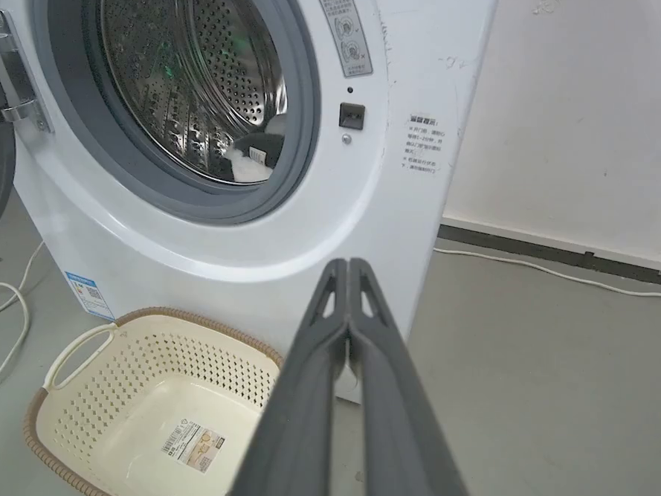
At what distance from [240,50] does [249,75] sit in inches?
1.75

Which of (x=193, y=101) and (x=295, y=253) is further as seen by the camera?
(x=193, y=101)

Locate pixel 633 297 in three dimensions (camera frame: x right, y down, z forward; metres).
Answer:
(0.700, 0.113, 0.805)

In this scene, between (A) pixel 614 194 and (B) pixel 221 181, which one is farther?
(A) pixel 614 194

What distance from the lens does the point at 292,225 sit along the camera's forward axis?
44.9 centimetres

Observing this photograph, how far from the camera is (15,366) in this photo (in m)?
0.661

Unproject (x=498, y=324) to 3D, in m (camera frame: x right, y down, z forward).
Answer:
(0.354, 0.160, 0.749)

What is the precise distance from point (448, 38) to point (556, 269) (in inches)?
30.07

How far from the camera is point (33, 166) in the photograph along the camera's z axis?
0.526m

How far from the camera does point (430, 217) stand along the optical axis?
364mm

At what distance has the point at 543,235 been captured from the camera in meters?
0.858

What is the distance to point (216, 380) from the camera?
0.604 meters

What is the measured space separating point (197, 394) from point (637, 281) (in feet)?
3.268

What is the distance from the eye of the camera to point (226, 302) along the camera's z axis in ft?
1.760

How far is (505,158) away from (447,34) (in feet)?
1.970

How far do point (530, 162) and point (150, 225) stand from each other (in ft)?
2.460

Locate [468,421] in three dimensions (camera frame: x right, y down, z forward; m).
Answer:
(0.236, 0.297, 0.597)

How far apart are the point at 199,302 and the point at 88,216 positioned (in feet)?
0.656

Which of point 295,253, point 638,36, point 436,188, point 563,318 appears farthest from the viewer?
point 563,318

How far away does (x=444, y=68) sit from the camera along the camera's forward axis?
293 mm

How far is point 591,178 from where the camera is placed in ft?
2.510

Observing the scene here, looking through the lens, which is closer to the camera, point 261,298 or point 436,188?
point 436,188

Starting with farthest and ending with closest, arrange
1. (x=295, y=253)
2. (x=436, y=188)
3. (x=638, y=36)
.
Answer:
(x=638, y=36), (x=295, y=253), (x=436, y=188)
